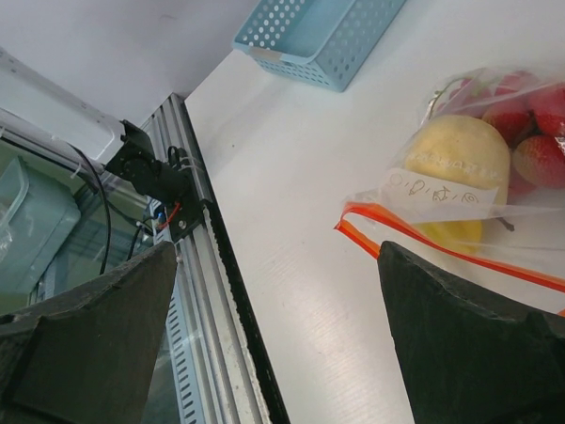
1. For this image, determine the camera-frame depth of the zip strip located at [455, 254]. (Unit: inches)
8.6 inches
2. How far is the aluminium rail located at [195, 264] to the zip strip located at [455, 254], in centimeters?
41.7 centimeters
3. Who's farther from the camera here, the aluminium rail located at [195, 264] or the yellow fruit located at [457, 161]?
the aluminium rail
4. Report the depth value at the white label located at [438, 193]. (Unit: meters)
0.261 meters
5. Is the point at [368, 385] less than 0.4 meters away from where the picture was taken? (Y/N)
Y
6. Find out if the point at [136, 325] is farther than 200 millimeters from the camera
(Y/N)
N
